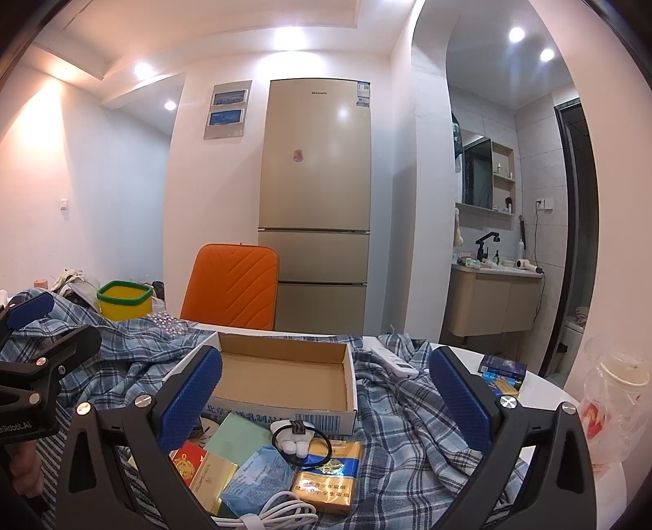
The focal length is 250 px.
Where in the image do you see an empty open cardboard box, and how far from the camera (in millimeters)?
(285, 375), 373 millimeters

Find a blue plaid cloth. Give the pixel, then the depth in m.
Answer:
[408,424], 0.258 m

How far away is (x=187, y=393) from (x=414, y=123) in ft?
4.87

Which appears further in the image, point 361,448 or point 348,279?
point 348,279

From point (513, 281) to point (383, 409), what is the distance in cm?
145.5

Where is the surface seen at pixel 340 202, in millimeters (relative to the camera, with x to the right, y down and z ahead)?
(68, -330, 1114)

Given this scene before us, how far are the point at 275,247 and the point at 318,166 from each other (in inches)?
16.88

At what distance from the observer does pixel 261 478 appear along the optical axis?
149 mm

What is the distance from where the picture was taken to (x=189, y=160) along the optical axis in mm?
1521

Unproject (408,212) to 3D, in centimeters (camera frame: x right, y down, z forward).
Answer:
(45.6, -34.7, 130.4)

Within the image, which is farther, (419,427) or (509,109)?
(509,109)

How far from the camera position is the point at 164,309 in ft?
6.80

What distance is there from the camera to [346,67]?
1.42 m

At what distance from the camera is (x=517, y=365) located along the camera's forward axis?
1.119 ft

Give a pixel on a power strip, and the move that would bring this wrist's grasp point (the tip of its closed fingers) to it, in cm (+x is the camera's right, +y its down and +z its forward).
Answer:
(393, 361), offset (10.9, 10.3, 24.9)

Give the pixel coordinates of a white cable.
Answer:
[277,510]

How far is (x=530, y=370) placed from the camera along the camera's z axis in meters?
1.35

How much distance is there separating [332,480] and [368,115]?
1.32 m

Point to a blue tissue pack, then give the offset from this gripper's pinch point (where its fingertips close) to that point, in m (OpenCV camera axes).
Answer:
(261,477), offset (-0.054, 0.130, 0.022)

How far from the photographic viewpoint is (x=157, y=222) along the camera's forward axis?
286.8 cm

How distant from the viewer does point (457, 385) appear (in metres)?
0.08

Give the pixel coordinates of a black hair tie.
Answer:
(294,438)

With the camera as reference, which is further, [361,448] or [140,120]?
[140,120]
